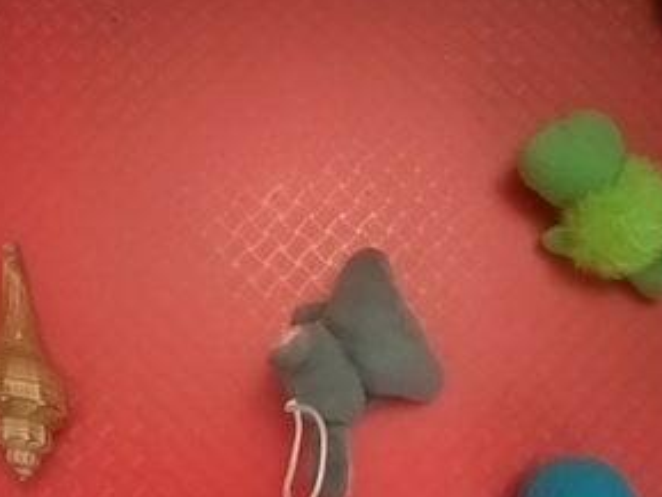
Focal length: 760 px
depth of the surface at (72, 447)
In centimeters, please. 26.8
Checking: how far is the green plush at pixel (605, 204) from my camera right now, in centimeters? 28.4
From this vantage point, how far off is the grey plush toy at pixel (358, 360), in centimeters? 26.0
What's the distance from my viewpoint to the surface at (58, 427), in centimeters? 26.4
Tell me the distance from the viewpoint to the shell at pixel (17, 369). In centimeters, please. 25.9
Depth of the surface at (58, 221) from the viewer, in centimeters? 28.9
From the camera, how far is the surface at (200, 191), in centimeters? 29.7
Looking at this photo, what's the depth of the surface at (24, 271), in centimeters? 28.1
